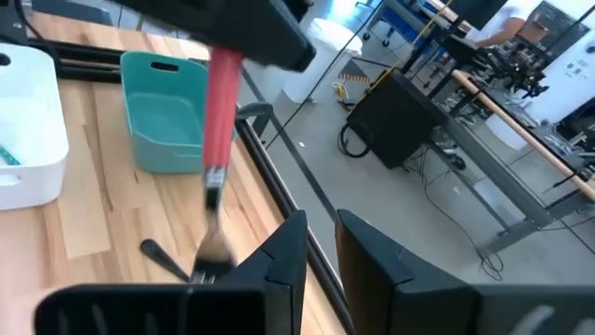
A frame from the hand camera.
where's the red handle at [226, 59] from the tool tip, lateral vertical and depth
I need it in inches. Leave out the unit. Positive means right and up and forward.
-1.5, 2.2, 1.4

